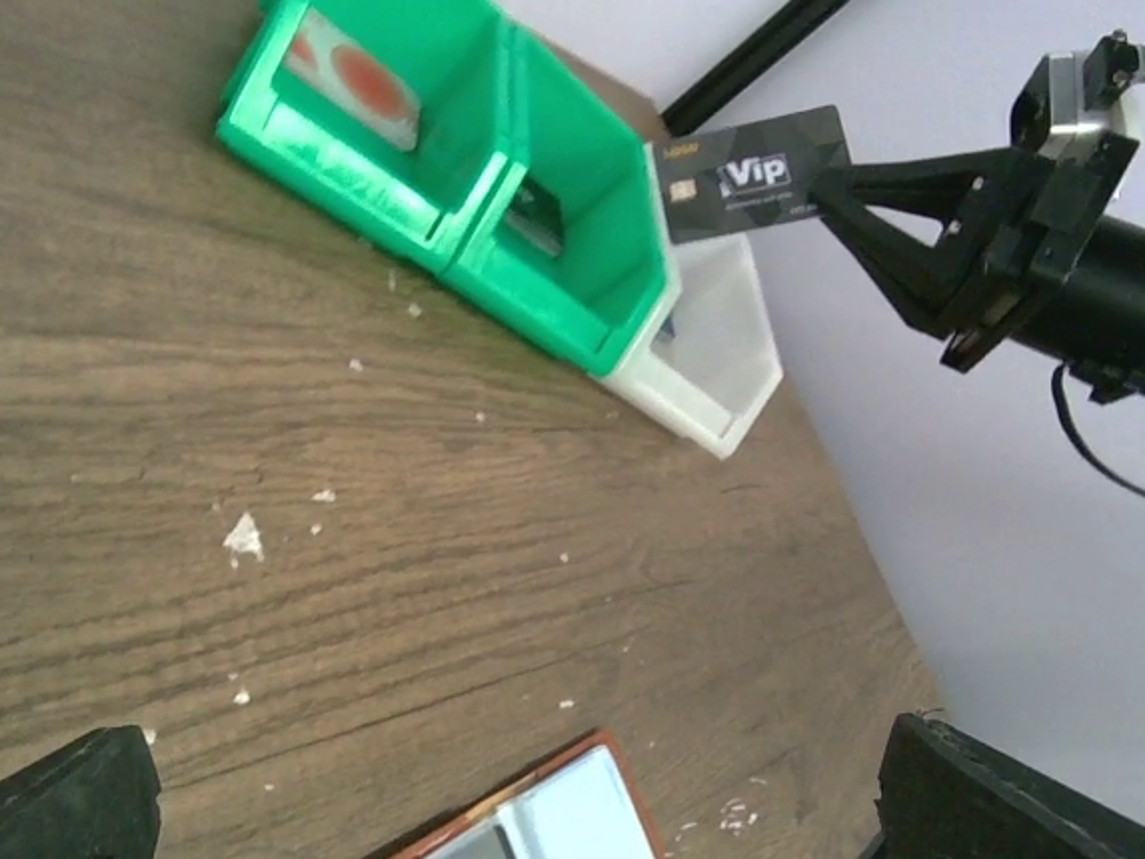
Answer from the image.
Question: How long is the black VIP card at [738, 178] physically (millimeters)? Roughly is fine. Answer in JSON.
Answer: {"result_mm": 83}

